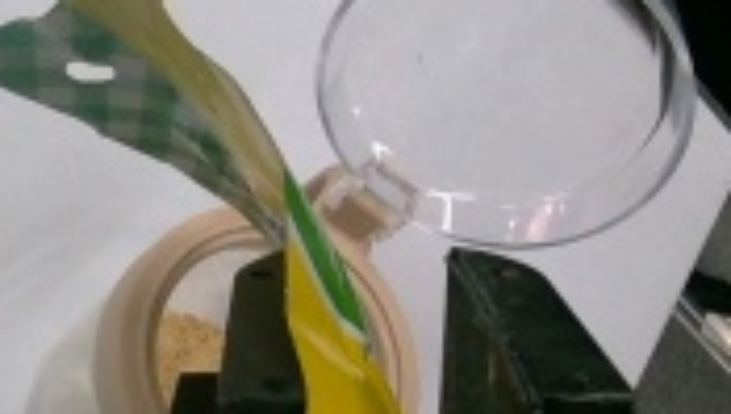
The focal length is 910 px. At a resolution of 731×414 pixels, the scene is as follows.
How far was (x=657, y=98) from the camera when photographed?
193 millimetres

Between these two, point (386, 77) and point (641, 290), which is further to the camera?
point (641, 290)

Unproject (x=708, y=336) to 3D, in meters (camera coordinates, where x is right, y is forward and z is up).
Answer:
(0.533, 1.446, -0.205)

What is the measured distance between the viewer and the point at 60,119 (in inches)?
11.94

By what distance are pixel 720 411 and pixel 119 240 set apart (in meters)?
1.309

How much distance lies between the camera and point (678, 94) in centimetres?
19.0

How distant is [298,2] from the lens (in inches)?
14.92

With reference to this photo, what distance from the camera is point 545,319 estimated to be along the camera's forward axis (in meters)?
0.094

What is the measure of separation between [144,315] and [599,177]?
0.105m

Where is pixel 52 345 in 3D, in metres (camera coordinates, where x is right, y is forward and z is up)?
(-0.098, 0.273, -0.043)

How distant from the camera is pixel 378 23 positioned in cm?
19.8

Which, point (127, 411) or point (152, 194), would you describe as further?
point (152, 194)

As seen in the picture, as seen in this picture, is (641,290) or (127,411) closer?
(127,411)

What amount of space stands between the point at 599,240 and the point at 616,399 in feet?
1.155

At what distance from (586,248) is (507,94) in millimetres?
224

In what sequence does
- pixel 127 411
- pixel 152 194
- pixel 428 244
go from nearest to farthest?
pixel 127 411
pixel 152 194
pixel 428 244

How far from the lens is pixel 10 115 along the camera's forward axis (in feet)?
0.965

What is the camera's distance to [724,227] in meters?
1.555

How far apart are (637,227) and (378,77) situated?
264 mm

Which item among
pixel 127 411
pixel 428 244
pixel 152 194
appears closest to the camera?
pixel 127 411

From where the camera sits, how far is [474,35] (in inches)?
7.82

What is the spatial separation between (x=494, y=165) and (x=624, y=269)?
228mm

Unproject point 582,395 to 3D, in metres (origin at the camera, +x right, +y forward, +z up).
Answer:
(0.019, 0.079, -0.016)
